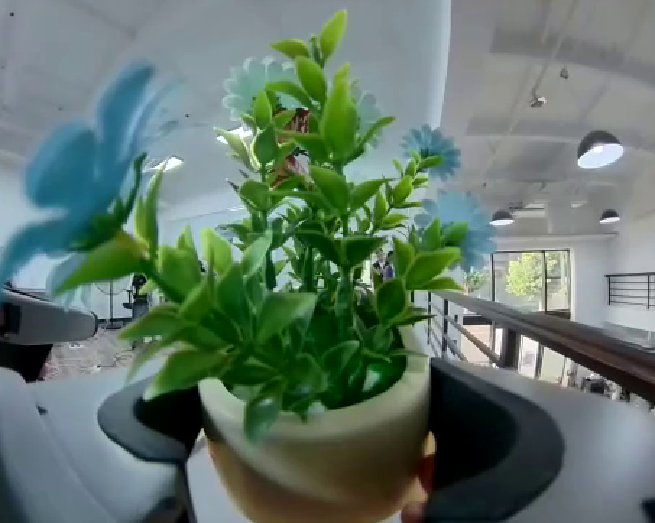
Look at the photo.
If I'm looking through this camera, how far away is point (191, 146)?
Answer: 3.52 m
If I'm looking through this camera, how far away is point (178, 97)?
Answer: 2.43 m
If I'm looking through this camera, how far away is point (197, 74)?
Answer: 2.12 m
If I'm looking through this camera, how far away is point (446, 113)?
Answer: 1.15 m
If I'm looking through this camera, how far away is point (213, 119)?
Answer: 2.96 m
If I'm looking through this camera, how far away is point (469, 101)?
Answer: 1.02 m
